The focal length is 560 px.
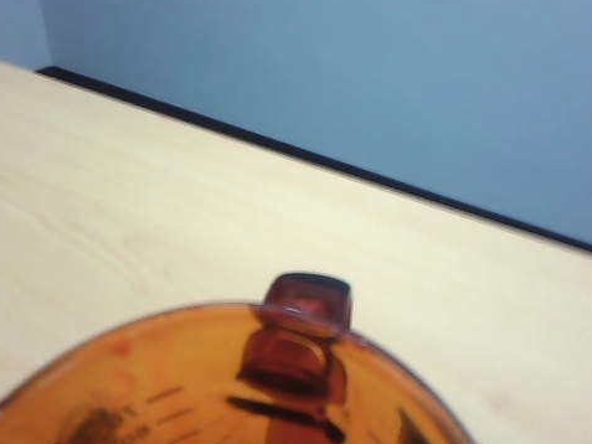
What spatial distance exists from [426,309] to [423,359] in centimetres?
4.8

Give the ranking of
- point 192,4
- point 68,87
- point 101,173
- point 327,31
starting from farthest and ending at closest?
point 192,4 > point 327,31 > point 68,87 > point 101,173

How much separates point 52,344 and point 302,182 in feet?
0.873

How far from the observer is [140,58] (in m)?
2.135

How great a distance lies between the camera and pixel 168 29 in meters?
1.984

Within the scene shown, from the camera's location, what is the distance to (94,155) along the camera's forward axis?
57.6cm

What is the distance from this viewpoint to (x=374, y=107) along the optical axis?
1720 mm

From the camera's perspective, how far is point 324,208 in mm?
513

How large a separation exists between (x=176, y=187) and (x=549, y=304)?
33.4 cm

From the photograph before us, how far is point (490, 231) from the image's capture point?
495 mm

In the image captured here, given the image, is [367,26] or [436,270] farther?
[367,26]

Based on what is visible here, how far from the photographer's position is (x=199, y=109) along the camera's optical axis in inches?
82.89

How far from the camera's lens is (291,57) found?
69.85 inches

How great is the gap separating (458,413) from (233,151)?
35.3 cm

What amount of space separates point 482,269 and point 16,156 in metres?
0.453

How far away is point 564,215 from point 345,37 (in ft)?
2.660

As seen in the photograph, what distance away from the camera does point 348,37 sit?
64.58 inches

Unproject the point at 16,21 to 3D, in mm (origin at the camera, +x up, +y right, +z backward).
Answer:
(810, -1126, -2289)

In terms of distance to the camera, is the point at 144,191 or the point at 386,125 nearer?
the point at 144,191

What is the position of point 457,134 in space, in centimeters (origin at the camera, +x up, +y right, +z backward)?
(25.5, 47.1, -162.9)

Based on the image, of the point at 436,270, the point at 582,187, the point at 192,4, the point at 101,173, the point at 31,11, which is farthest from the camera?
the point at 31,11

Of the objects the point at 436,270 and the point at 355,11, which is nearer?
the point at 436,270

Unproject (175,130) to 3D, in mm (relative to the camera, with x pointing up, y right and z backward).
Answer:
(101, -133, -626)
